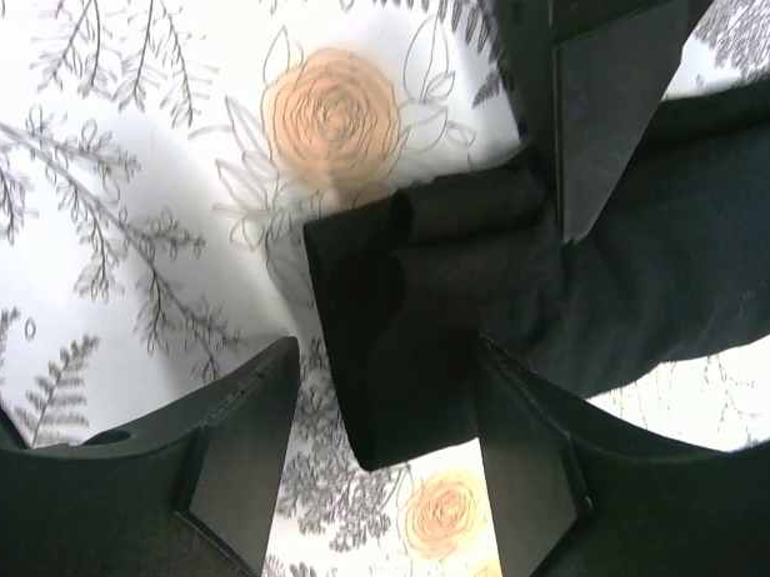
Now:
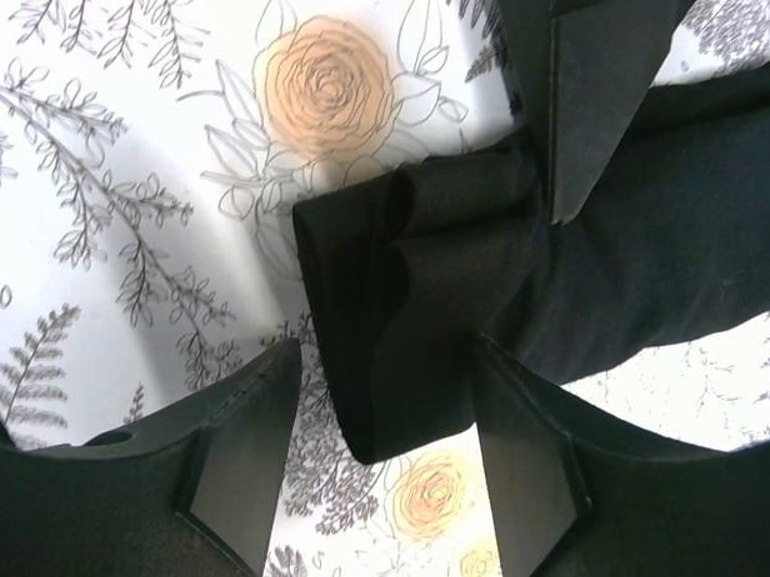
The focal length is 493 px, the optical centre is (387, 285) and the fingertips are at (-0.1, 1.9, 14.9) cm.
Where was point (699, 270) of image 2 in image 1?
[716, 284]
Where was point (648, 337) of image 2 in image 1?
[663, 353]
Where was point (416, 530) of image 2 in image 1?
[429, 546]
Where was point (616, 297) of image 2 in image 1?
[631, 313]
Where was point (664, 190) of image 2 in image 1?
[678, 206]
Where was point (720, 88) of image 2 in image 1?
[737, 99]
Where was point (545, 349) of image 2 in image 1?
[561, 367]
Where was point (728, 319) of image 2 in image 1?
[747, 333]
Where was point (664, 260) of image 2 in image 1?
[679, 275]
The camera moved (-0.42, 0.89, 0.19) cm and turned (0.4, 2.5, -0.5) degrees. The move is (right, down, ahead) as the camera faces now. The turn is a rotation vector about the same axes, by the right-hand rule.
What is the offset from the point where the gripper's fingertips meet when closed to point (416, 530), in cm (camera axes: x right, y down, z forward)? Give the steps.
In image 1: (429, 546)
Lens distortion: small
Without the rotation = (429, 546) rotated by (-0.4, -2.5, 0.5) degrees = (405, 550)
Shift in y = 550 - 530 = 20 px
Pixels from centre = 550 - 285 = 265 px
Depth = (focal length × move down - pixels from centre × move ahead) / shift = (493 × 0.89 - 265 × 0.19) / 20 = (438.77 - 50.35) / 20 = 388.42 / 20 = 19.4 cm
Right of the camera = (x - centre x) × depth / focal length = (416 - 387) × 19.4 / 493 = 1.1 cm
Down from the camera = (y - centre y) × depth / focal length = (530 - 285) × 19.4 / 493 = 9.6 cm
Offset = (right, down, depth) - fingertips = (1.1, 9.6, 19.4) - (-0.1, 1.9, 14.9) = (1.2, 7.7, 4.5) cm
Is that point where the fingertips would close? no
